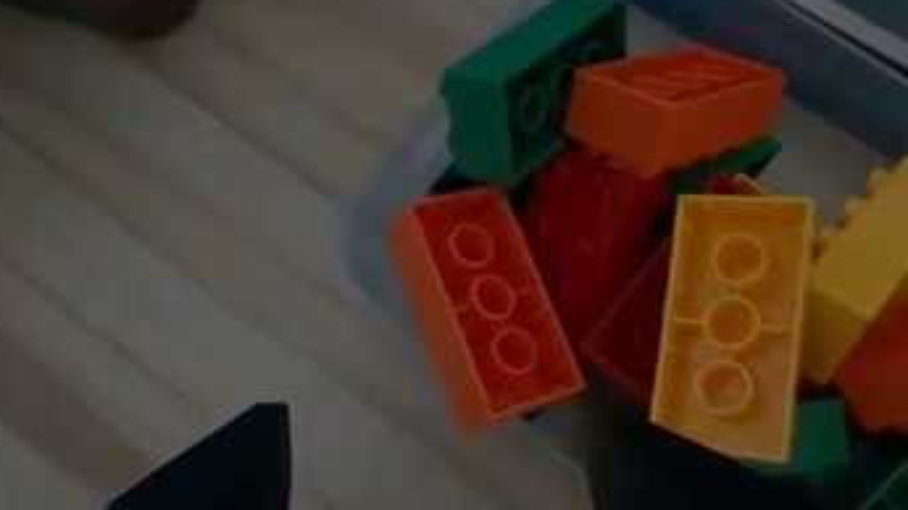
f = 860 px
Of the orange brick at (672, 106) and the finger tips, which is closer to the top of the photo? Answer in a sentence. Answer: The orange brick at (672, 106) is nearer the top of the photo than the finger tips.
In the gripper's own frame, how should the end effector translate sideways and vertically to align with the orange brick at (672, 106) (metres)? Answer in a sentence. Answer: The in-plane displacement from the gripper axis to the orange brick at (672, 106) amounts to 0.066 m right and 0.025 m up.
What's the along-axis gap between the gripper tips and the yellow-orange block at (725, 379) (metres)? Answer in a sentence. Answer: Along the tool axis, the yellow-orange block at (725, 379) sits beyond the tool tip by 0.093 m.
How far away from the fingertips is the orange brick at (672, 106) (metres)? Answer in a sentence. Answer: Measured from the fingertips, the orange brick at (672, 106) is 0.143 m away.
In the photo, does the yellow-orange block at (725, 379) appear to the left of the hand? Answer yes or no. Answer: No
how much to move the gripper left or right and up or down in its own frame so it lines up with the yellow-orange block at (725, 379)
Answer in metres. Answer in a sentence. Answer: To center the yellow-orange block at (725, 379) on the tool axis, the gripper moves 0.076 m right and 0.037 m down.
